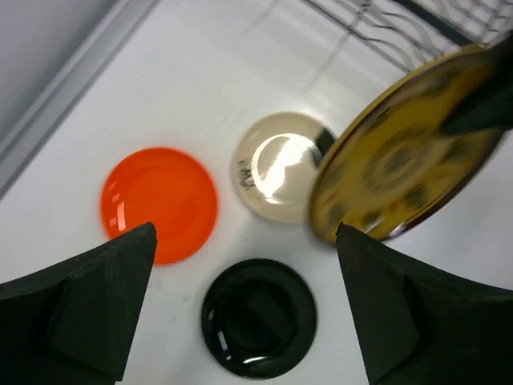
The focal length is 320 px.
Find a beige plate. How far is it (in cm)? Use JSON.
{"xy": [278, 154], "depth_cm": 43.6}
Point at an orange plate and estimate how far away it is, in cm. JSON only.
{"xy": [159, 186], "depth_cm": 41.6}
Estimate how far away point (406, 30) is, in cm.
47.0
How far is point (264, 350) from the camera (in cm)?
40.4
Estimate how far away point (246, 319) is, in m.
0.409
